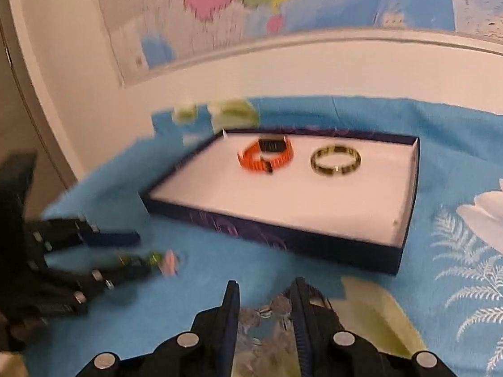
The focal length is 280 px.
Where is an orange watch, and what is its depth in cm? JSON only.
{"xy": [250, 158], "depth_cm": 34.1}
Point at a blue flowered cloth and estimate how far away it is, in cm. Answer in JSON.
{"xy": [489, 265], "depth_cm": 16.3}
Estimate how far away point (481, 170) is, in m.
0.245
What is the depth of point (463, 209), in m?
0.212
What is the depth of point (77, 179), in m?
1.201
